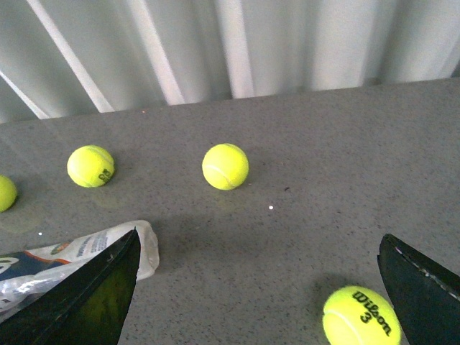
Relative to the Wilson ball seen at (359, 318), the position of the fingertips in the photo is higher.
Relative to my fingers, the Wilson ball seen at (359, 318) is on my right.
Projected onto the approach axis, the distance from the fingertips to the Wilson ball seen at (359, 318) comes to 0.082 meters.
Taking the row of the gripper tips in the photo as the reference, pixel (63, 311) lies below it.
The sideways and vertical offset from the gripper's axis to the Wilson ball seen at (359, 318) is 0.109 meters right and 0.170 meters down.
